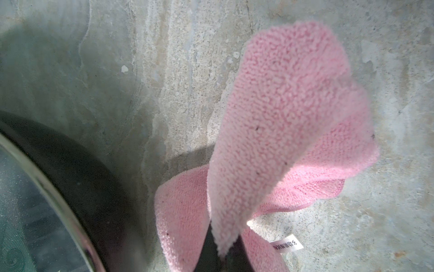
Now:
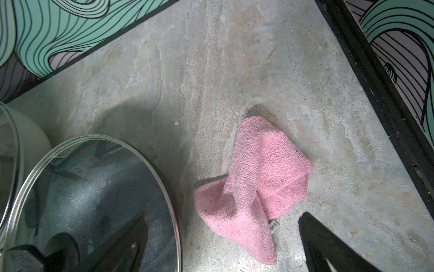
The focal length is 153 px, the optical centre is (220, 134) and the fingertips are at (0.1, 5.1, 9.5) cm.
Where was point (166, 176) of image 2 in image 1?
[117, 159]
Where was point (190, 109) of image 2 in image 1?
[146, 42]
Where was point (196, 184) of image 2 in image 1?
[166, 173]
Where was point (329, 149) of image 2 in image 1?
[397, 130]
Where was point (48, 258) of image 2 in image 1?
out of view
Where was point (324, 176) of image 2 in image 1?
[375, 175]
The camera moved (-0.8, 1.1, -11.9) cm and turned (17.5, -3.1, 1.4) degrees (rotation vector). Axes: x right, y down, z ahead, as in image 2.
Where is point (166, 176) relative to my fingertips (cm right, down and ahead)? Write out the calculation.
Same point in image 1: (117, 159)
Lens distortion: small
Without the rotation = (117, 159) rotated by (-17.5, 3.1, -1.4) degrees = (120, 212)
Parallax in x = 120 − 166 = -46 px
Pixels from centre = 120 − 220 = -100 px
Depth = (focal length × move right − pixels from centre × move ahead) / parallax = (153 × (-0.8) − (-100) × (-11.9)) / (-46) = (-122.4 − 1190) / (-46) = -1312.4 / (-46) = 28.5 cm
Right of the camera ≈ -10.2 cm
Down from the camera ≈ 7.2 cm
Offset = (right, down, depth) − fingertips = (-10.2, 7.2, 28.5) − (0.1, 5.1, 9.5) = (-10.3, 2.1, 19.0) cm
If I closed now, would that point be between the fingertips? no
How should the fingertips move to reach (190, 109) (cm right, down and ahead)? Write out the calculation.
Same point in image 1: (146, 42)
Lens distortion: small
Without the rotation = (146, 42) rotated by (-17.5, 3.1, -1.4) degrees = (162, 100)
Parallax in x = 162 − 190 = -28 px
Pixels from centre = 162 − 220 = -58 px
Depth = (focal length × move right − pixels from centre × move ahead) / parallax = (153 × (-0.8) − (-58) × (-11.9)) / (-28) = (-122.4 − 690.2) / (-28) = -812.6 / (-28) = 29.0 cm
Right of the camera ≈ -5.8 cm
Down from the camera ≈ -4.4 cm
Offset = (right, down, depth) − fingertips = (-5.8, -4.4, 29.0) − (0.1, 5.1, 9.5) = (-5.9, -9.5, 19.5) cm
If I closed now, would that point be between the fingertips? no
